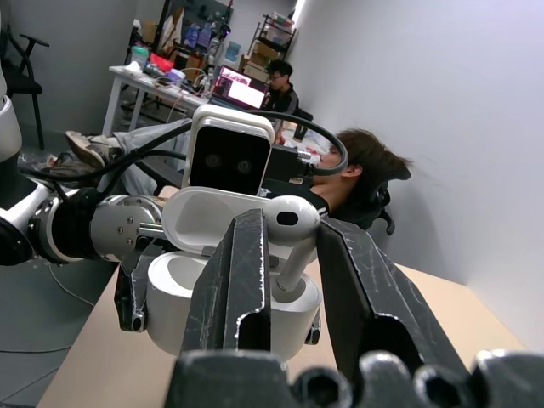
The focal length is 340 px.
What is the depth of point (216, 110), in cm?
17.6
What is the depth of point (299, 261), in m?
0.109
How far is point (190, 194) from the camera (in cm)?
14.0
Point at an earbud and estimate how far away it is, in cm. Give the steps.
Pixel: (293, 220)
Edges: (288, 196), (297, 243)
Span in pixels = sqrt((297 - 288)^2 + (243 - 196)^2) = 48 px
Real span ≈ 1.5 cm
Depth = focal length * real span / span in pixels = 340 * 1.5 / 48 = 10.6 cm
